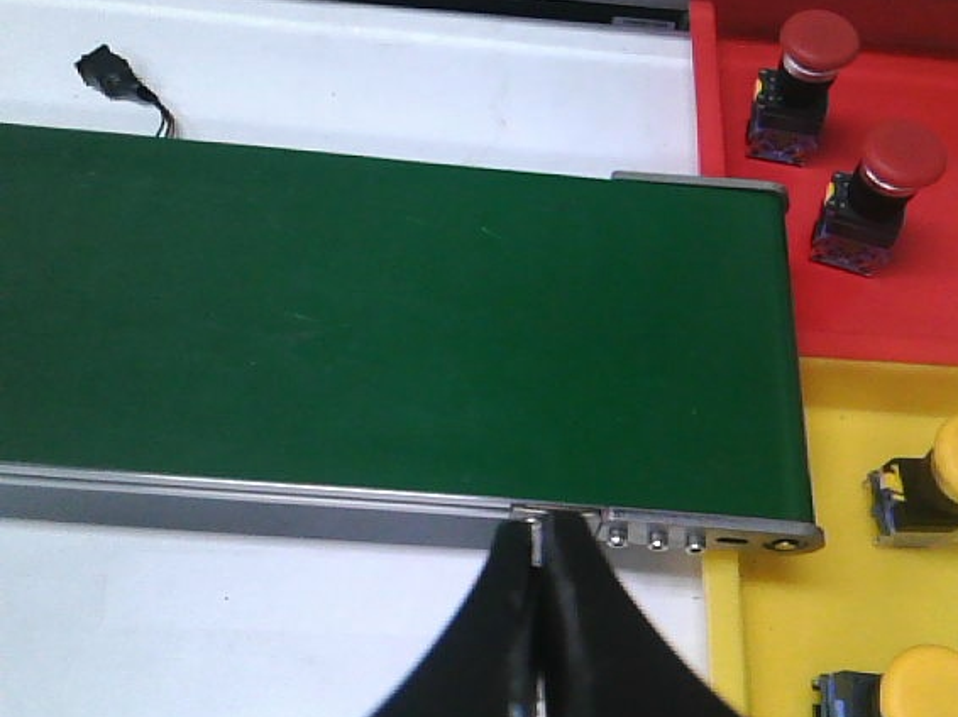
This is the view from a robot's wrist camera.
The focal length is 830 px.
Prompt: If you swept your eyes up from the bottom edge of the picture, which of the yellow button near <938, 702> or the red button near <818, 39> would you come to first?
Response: The yellow button.

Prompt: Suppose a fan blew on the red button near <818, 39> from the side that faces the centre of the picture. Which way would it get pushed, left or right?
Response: Right.

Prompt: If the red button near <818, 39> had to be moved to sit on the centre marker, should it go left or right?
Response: Left.

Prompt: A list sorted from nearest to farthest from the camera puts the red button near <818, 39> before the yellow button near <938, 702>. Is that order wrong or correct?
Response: Wrong.

